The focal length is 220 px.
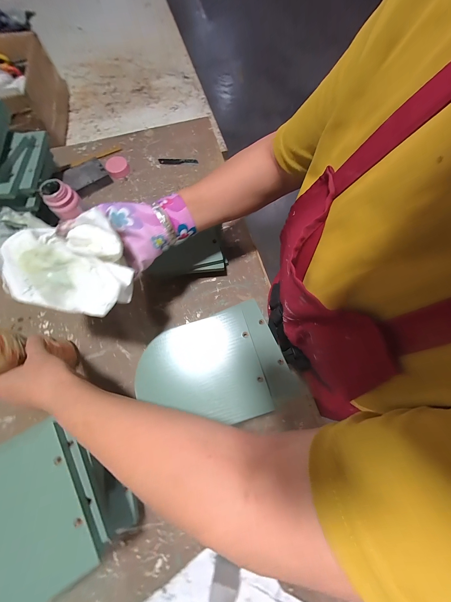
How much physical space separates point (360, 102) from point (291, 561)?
313 mm

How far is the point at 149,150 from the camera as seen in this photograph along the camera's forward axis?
55.8 centimetres

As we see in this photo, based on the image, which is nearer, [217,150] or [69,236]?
[69,236]

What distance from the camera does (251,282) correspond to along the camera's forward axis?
439 millimetres

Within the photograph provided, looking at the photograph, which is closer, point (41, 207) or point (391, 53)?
point (391, 53)

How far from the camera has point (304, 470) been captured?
126 millimetres

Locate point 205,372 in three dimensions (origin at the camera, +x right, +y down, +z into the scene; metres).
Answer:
(-0.027, 0.100, 0.308)

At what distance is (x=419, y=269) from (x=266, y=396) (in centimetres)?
22.2

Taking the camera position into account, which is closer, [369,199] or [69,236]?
[369,199]

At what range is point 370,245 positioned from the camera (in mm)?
183

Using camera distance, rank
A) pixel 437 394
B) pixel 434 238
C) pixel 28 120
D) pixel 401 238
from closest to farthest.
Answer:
pixel 437 394, pixel 434 238, pixel 401 238, pixel 28 120

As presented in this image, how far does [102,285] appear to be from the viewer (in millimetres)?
256

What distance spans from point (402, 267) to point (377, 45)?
16.3 centimetres

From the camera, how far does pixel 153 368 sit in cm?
30.4

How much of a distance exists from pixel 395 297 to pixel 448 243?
4.1 centimetres

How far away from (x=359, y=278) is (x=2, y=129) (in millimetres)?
609

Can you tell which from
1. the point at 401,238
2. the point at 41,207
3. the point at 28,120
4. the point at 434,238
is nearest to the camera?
the point at 434,238

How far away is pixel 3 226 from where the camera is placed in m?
0.414

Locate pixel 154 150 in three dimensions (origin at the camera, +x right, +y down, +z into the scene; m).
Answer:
(-0.179, -0.379, 0.557)

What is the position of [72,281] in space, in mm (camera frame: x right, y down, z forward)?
(-177, -23, 255)

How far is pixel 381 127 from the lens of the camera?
0.548ft

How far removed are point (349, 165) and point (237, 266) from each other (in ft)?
0.906

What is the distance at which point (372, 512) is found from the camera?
95mm
